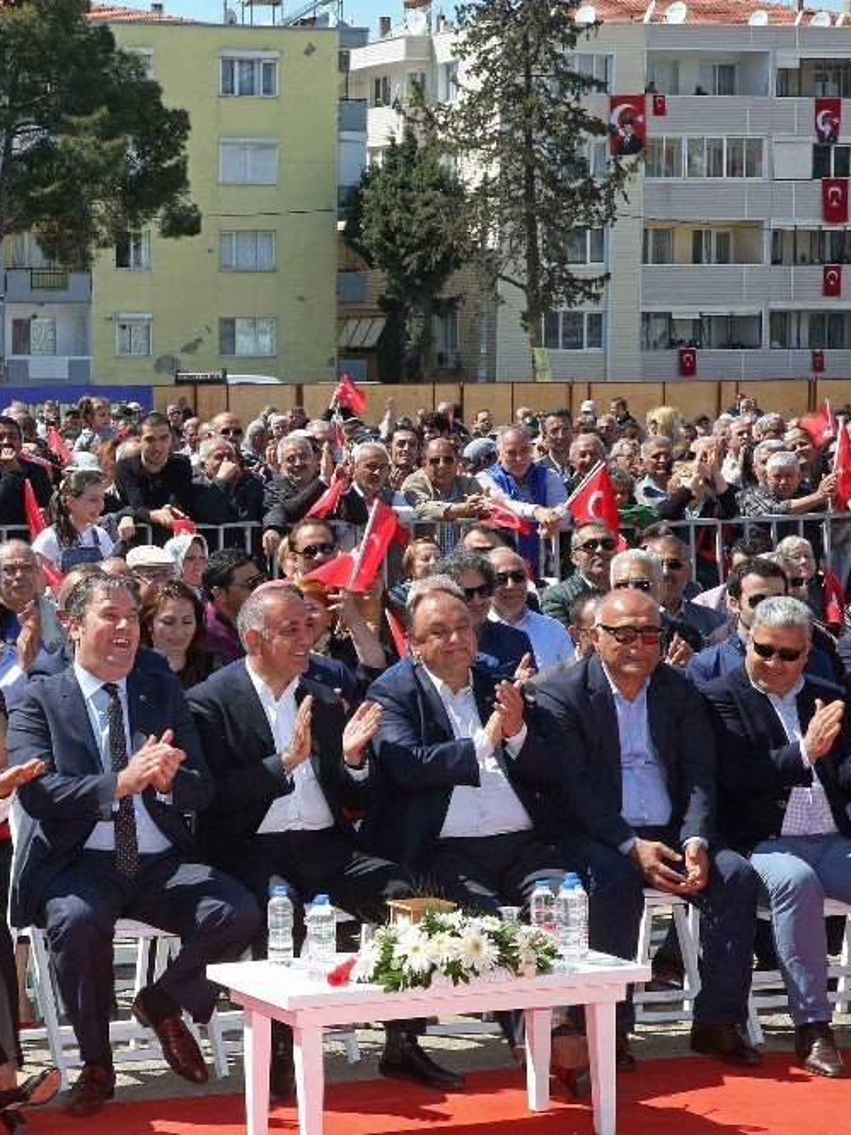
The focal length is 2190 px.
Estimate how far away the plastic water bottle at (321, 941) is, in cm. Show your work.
Endpoints: (320, 895), (320, 976)
True span ≈ 27.3 cm
Span in pixels = 976 − 895 = 81 px
Depth = focal length × true span / span in pixels = 2190 × 27.3 / 81 = 738.1 cm
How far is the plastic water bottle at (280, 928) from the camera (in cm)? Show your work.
Endpoints: (279, 883), (281, 965)
True span ≈ 27.5 cm
Span in pixels = √((281 − 279)² + (965 − 883)²) = 82 px
Depth = focal length × true span / span in pixels = 2190 × 27.5 / 82 = 734.5 cm
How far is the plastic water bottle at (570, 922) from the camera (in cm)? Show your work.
Endpoints: (571, 872), (573, 961)
True span ≈ 30.4 cm
Span in pixels = √((573 − 571)² + (961 − 872)²) = 89 px
Depth = focal length × true span / span in pixels = 2190 × 30.4 / 89 = 748.0 cm
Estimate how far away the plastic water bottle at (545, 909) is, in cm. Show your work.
Endpoints: (545, 879), (545, 931)
True span ≈ 18.5 cm
Span in pixels = 931 − 879 = 52 px
Depth = focal length × true span / span in pixels = 2190 × 18.5 / 52 = 779.1 cm
